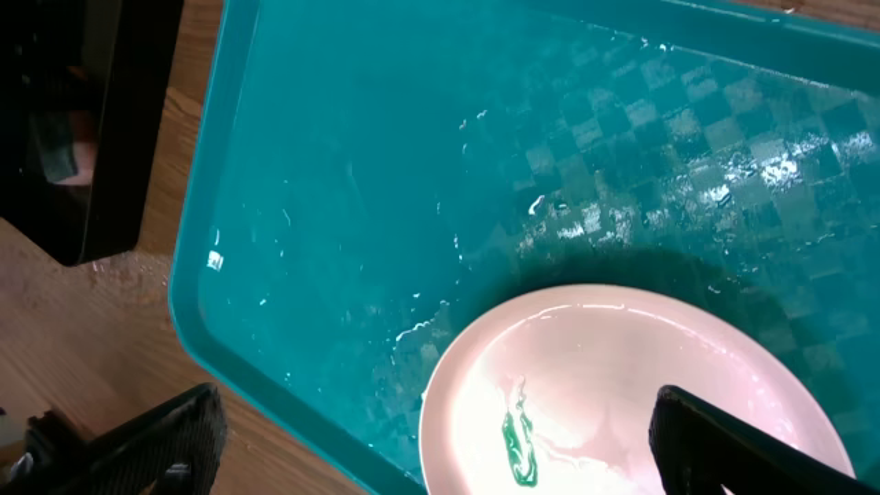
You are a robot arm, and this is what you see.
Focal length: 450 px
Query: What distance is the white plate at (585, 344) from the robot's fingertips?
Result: 5.9 inches
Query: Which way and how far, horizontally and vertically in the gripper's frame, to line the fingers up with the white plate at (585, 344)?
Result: Right: 2.9 inches and down: 2.6 inches
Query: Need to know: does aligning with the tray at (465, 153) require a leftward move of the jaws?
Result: No
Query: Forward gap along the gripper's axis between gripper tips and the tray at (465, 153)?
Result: 6.7 inches
